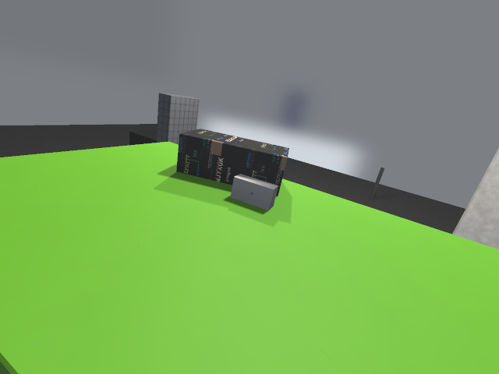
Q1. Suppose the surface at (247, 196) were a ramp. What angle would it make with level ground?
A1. 89 degrees

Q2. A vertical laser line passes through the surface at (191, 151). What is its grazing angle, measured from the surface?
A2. 0 degrees

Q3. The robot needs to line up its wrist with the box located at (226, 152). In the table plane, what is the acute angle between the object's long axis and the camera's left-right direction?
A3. 11 degrees

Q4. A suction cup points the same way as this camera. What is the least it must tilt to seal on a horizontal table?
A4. 70 degrees

